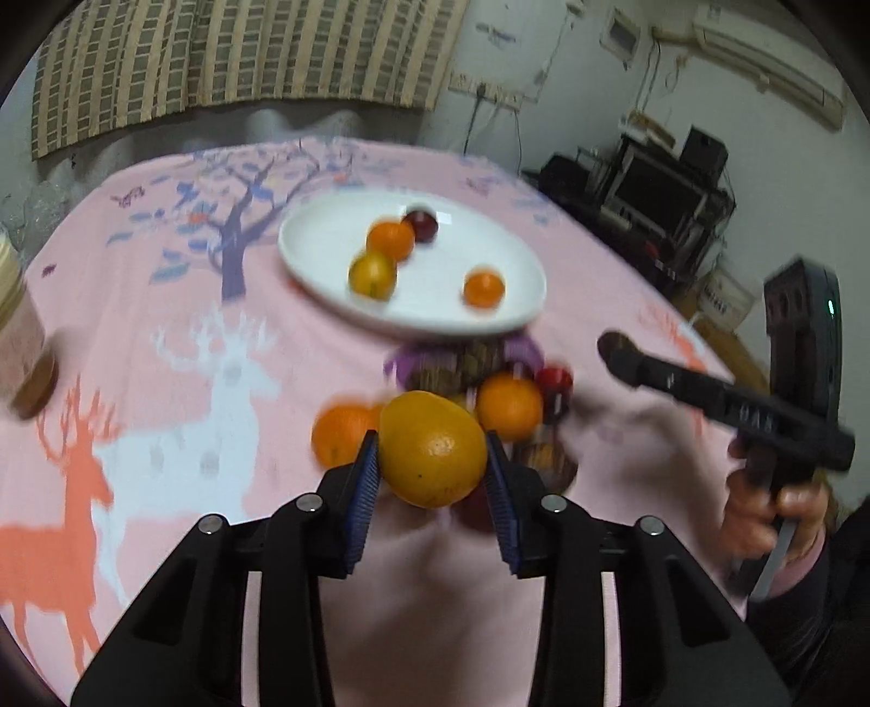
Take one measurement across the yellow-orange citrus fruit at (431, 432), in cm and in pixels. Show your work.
True span ≈ 4.0 cm
Endpoints: (428, 392), (437, 508)
Span in the image = √((437 - 428)² + (508 - 392)²) = 116 px
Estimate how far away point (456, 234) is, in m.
0.38
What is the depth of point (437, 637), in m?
0.12
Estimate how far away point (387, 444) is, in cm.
10.6
